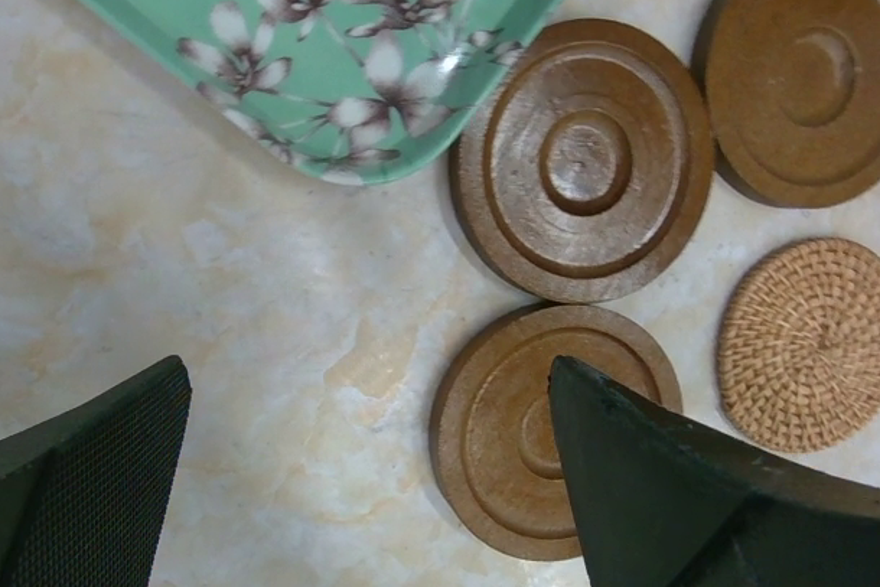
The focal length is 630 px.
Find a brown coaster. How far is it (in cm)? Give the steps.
Location: (584, 155)
Edges: (502, 275), (677, 59)
Size in the image = sqrt((677 - 502)**2 + (275 - 59)**2) = 278 px
Physical size ~ 10.9 cm
Depth = focal length * physical size / size in the image = 630 * 10.9 / 278 = 24.7 cm
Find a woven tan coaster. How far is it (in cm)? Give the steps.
Location: (814, 332)
Edges: (812, 241), (812, 450)
Size in the image = 450 - 241 = 209 px
Physical size ~ 9.8 cm
Depth = focal length * physical size / size in the image = 630 * 9.8 / 209 = 29.5 cm
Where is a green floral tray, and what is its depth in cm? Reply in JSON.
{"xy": [346, 46], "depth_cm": 22.5}
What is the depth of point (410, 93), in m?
0.23
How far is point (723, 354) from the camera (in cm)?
27.3
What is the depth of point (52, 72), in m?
0.21
